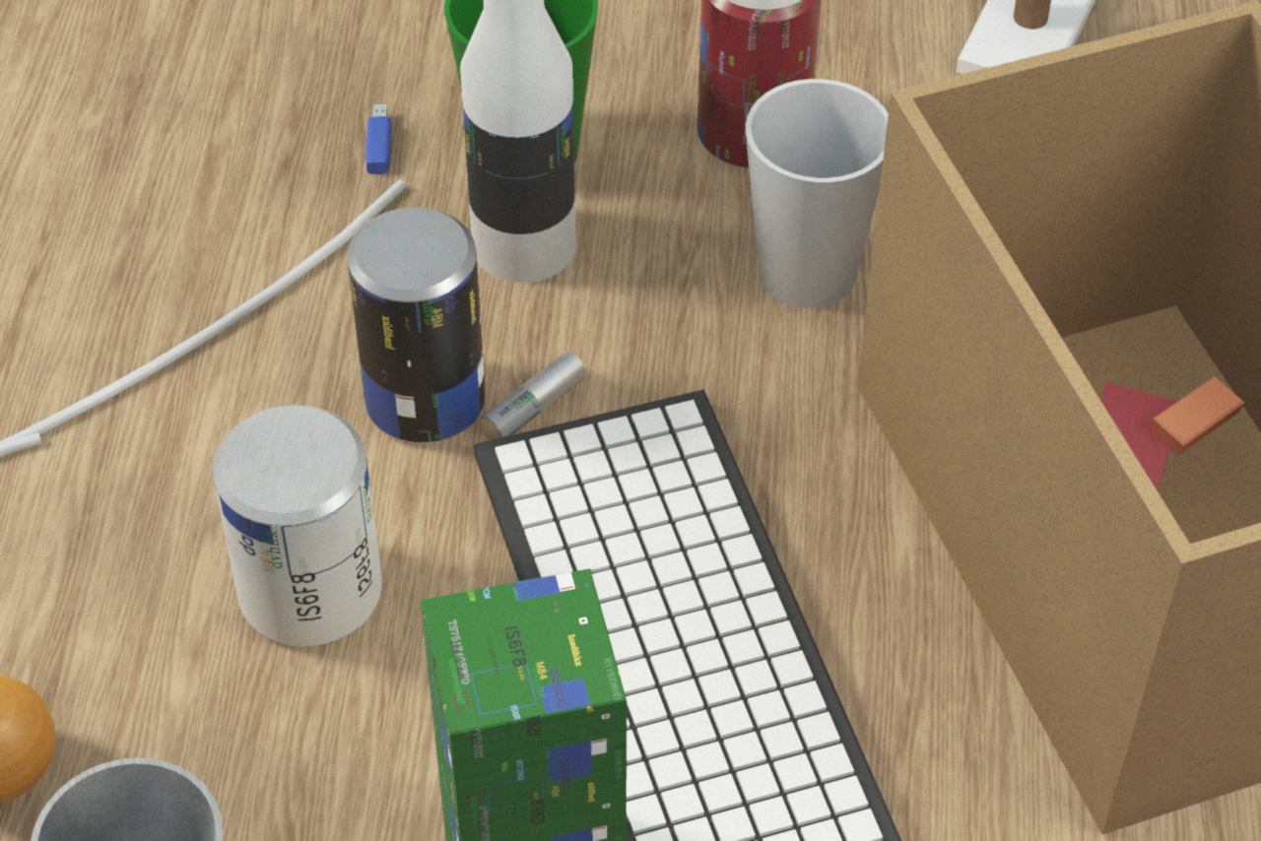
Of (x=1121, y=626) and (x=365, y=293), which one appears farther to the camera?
(x=365, y=293)

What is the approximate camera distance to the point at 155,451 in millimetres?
1341

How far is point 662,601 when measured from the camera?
1.262m

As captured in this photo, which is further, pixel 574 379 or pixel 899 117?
pixel 574 379

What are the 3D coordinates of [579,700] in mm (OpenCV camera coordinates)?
(-20, 112, 991)

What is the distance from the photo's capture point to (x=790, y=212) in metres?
1.341

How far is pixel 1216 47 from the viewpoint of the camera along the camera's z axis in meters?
1.250

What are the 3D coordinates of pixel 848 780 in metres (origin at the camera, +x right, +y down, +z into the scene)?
(0.105, 0.173, 1.192)

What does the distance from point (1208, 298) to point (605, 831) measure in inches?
19.93

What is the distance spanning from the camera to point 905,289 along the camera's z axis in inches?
49.43

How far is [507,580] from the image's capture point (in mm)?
1287

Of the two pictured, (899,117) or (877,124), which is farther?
(877,124)

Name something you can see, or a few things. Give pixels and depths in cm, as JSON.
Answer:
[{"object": "can", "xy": [298, 524], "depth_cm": 117.8}, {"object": "plug", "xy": [378, 141], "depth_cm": 147.8}]

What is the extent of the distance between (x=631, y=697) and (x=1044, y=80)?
14.39 inches

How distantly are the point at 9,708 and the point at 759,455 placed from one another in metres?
0.416

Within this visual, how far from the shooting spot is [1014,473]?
1.178 metres

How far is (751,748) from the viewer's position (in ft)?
3.947

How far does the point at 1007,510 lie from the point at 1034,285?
7.51 inches
